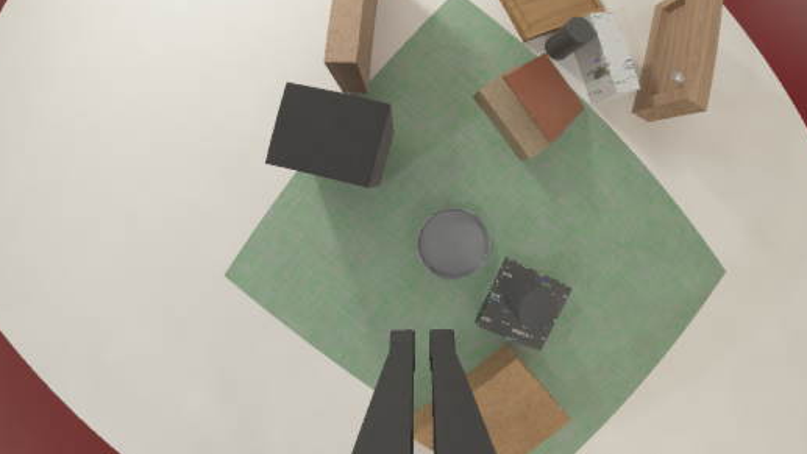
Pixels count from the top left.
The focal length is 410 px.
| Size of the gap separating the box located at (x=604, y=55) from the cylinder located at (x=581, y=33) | 6 millimeters |
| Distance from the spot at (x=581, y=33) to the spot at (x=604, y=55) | 34 millimeters |
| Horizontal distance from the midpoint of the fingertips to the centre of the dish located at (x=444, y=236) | 48 millimeters |
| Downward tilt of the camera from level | 84 degrees |
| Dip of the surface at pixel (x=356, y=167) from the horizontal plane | 0 degrees |
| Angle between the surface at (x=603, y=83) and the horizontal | 90 degrees |
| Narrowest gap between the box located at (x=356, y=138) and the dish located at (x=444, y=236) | 59 millimeters |
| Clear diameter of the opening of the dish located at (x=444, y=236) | 75 millimeters |
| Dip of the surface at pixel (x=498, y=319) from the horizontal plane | 0 degrees |
